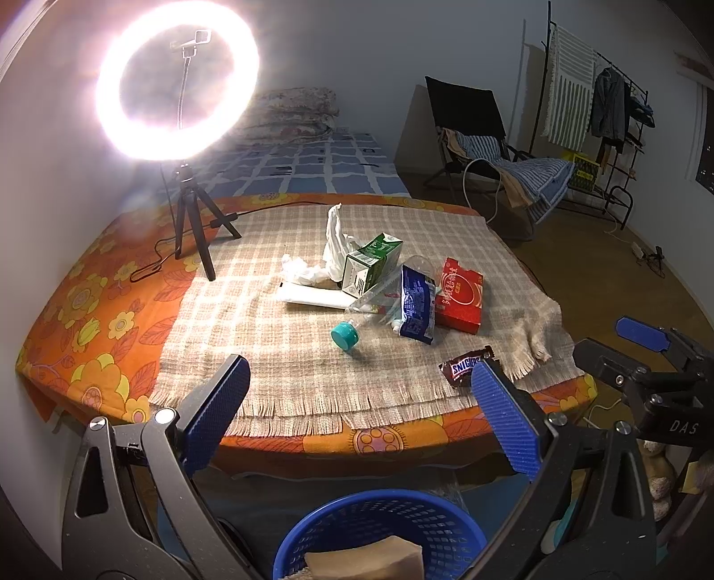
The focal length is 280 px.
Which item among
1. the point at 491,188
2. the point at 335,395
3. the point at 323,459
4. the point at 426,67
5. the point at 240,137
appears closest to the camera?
the point at 323,459

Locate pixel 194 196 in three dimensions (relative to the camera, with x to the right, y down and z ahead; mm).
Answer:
(-278, -146, 394)

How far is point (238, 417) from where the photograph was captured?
26.9cm

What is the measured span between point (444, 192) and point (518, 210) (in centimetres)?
54.2

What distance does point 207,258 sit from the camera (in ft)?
1.403

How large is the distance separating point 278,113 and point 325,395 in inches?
56.77

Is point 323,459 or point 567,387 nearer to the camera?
point 323,459

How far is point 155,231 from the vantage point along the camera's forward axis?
1.889 ft

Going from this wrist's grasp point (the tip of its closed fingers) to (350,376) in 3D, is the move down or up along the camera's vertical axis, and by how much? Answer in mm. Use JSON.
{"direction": "down", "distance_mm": 81}

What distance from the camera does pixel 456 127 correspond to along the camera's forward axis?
56.08 inches

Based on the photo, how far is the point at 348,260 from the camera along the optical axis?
38.5 centimetres

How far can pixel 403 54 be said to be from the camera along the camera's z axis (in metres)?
1.382

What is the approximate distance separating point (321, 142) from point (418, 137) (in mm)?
823

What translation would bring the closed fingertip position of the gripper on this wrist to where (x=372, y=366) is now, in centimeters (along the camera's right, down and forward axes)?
(1.9, 7.1, 20.7)

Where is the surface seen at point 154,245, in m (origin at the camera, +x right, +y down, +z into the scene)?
(-0.489, -0.088, 0.526)

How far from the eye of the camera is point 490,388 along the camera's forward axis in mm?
93

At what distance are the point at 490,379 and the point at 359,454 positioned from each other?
0.224m

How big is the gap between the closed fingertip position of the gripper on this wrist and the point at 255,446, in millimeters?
217

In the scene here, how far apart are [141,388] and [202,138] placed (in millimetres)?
387

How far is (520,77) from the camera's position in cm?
144.5

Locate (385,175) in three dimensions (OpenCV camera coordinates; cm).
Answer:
(10.3, -39.3, 96.1)

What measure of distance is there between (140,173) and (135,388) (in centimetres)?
95.1

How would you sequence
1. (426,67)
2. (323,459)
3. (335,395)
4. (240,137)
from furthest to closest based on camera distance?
(426,67) > (240,137) > (335,395) > (323,459)

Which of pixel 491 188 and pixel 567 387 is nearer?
pixel 567 387

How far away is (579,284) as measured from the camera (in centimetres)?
106.0

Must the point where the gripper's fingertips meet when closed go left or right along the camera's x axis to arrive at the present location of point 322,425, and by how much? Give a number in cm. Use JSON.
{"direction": "left", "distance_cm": 3.9}

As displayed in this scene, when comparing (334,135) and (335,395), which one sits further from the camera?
(334,135)
